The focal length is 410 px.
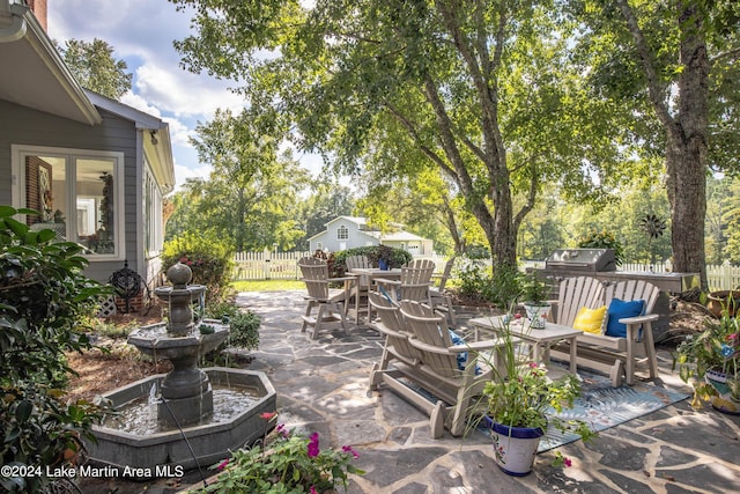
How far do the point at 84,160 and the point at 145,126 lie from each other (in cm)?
110

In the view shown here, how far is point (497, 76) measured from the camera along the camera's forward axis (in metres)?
9.16

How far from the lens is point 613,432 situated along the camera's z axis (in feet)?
9.59

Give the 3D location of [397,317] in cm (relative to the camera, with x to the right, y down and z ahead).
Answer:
(23, 59, 341)

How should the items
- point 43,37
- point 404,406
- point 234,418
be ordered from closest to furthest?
point 234,418 < point 404,406 < point 43,37

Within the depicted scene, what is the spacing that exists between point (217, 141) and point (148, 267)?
112 inches

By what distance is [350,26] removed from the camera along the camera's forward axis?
825 cm

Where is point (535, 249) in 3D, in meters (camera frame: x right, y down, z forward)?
(18.15, 0.25, 44.47)

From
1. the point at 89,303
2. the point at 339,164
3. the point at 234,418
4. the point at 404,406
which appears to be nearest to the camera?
the point at 89,303

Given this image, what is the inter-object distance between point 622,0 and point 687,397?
247 inches

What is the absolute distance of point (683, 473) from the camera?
2.39 m

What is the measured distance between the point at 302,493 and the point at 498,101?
10.6 meters

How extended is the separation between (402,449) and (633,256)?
40899 millimetres

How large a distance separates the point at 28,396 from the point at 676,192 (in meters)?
8.53

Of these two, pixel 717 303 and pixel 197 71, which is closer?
pixel 717 303

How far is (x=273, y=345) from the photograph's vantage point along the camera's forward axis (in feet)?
17.7

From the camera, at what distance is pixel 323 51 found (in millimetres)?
7926

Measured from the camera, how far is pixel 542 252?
146ft

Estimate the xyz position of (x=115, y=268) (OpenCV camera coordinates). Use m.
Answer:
(-4.16, 0.36, 6.63)

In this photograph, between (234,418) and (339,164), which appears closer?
(234,418)

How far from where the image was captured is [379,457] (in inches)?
100

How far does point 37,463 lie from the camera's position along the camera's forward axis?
4.32 ft

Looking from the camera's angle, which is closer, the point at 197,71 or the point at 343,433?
the point at 343,433
